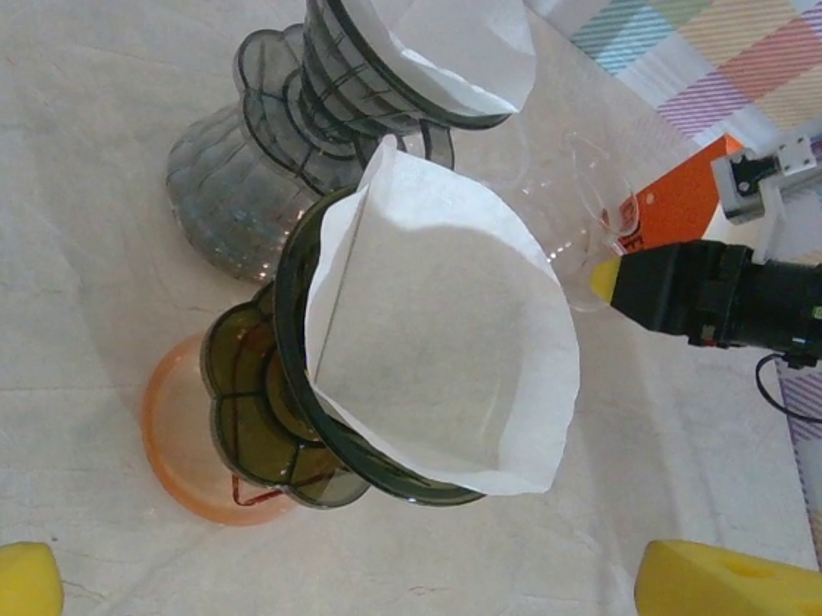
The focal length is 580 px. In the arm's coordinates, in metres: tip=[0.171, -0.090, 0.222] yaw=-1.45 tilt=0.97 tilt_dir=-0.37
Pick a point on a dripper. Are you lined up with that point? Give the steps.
Dripper: at (266, 405)
Where the gripper would land if lowered vertically: (80, 572)
Offset right in the picture ≈ 0.043 m
Offset up in the picture ≈ 0.061 m
Picture right, in the arm's axes = (cos(yaw), sin(yaw)) = (cos(-1.45), sin(-1.45)) = (0.121, -0.993)
Picture up, in the arm's axes = (-sin(yaw), cos(yaw)) = (0.993, 0.121)
Move = offset right × picture right + offset up × picture up = 0.043 × (0.121, -0.993) + 0.061 × (0.993, 0.121) = (0.066, -0.035) m
Goal = tip + move = (0.171, -0.090) + (0.066, -0.035) = (0.237, -0.125) m
Length of the move = √(0.066² + (-0.035)²) = 0.075 m
Lined up (within 0.02 m)? 0.075 ≥ 0.02, so no
